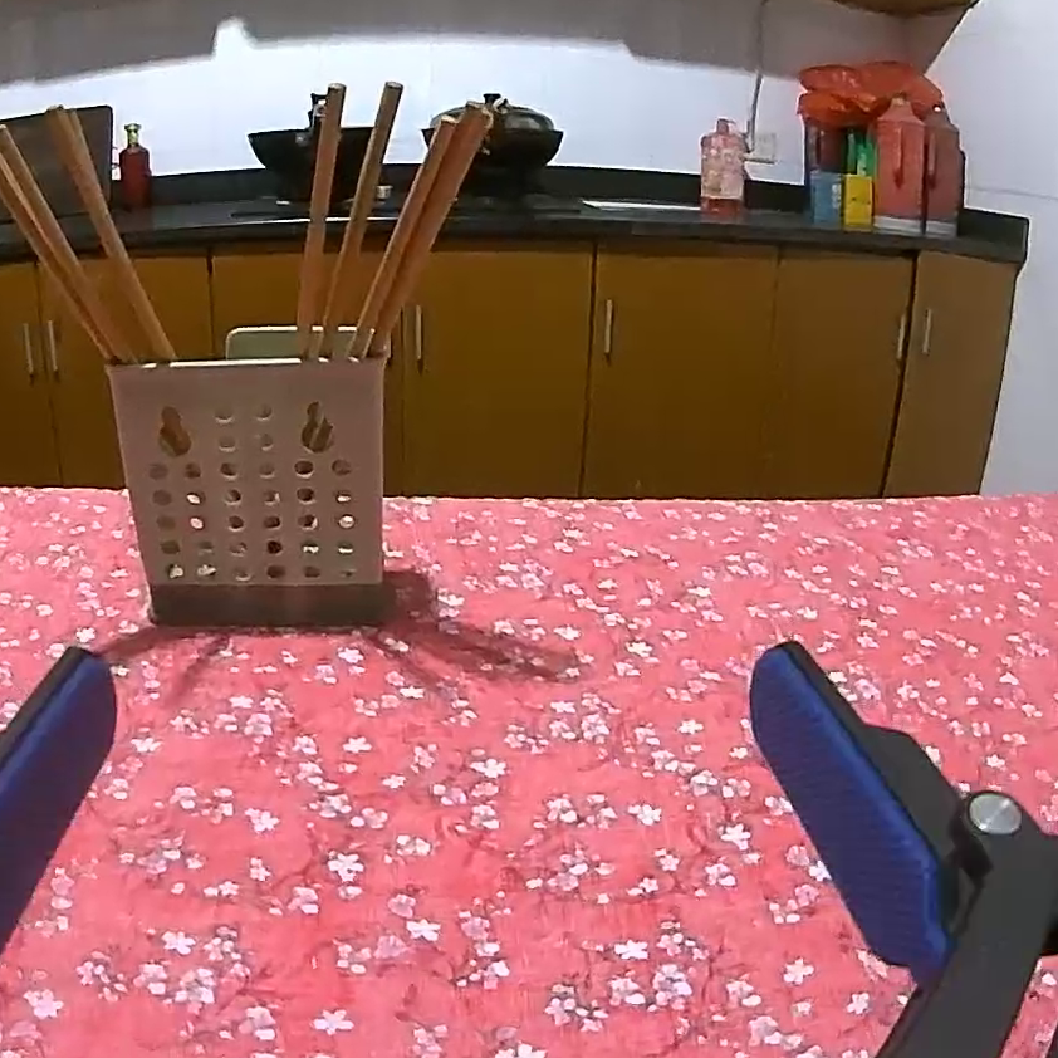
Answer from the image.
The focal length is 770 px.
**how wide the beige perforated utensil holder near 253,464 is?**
Around 12.6 cm

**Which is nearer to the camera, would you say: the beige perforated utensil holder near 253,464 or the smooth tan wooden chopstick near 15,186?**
The smooth tan wooden chopstick

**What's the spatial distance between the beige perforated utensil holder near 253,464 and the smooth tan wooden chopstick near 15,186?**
Around 16.9 cm

